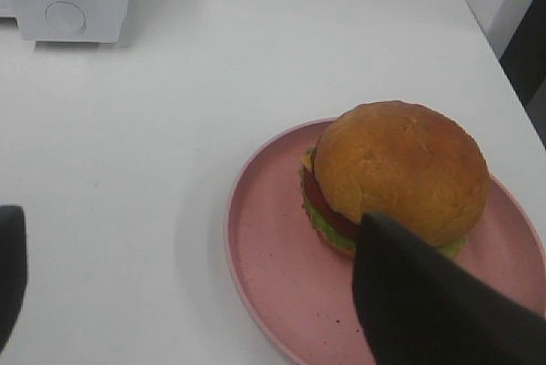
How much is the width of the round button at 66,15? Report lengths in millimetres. 36 millimetres
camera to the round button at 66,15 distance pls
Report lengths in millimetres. 501 millimetres
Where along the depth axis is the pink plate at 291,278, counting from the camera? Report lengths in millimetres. 357 millimetres
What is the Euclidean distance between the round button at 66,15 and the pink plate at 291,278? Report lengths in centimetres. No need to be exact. 30 centimetres
